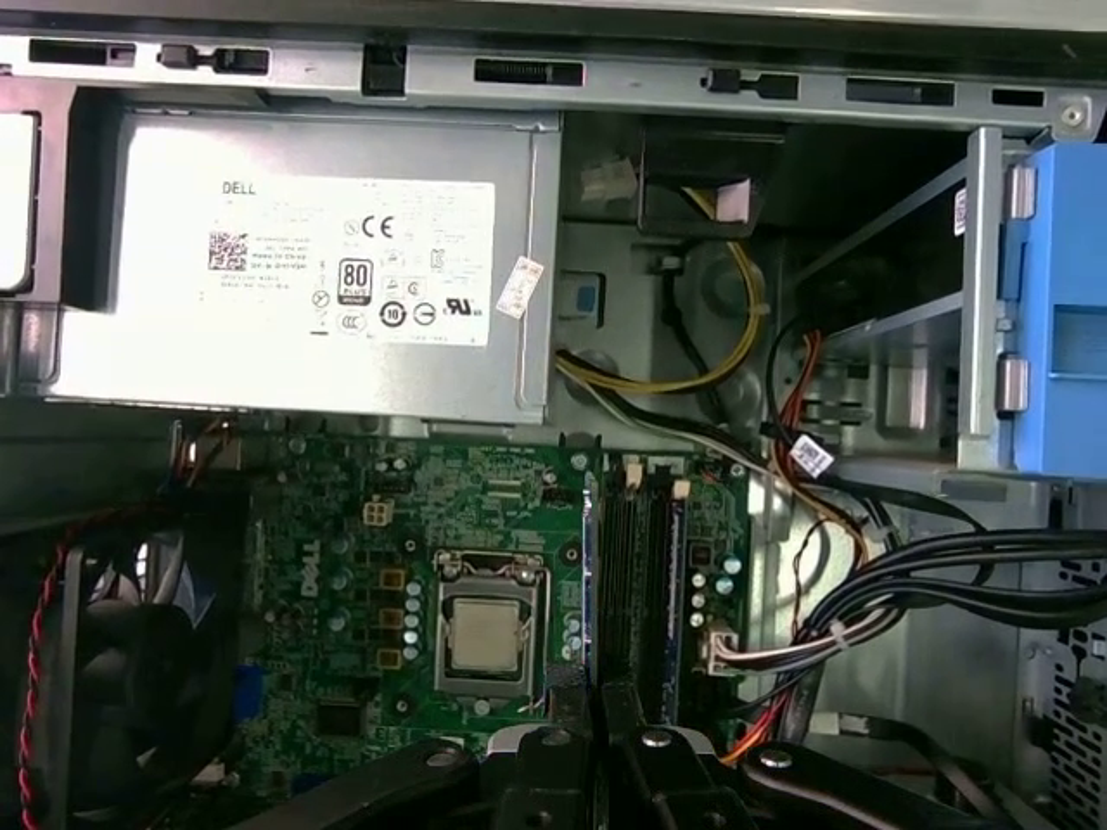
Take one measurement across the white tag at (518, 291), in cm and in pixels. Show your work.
True size ≈ 1.5 cm
Edges: (507, 313), (533, 262)
Size in pixels = √((533 - 507)² + (313 - 262)²) = 57 px
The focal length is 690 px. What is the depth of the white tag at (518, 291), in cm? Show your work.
Depth = focal length × true size / size in pixels = 690 × 1.5 / 57 = 18.2 cm
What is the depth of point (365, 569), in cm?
31.7
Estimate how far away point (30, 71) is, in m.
0.170
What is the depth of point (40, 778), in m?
0.172
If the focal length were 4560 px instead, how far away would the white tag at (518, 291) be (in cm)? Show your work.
Depth = focal length × true size / size in pixels = 4560 × 1.5 / 57 = 120.0 cm
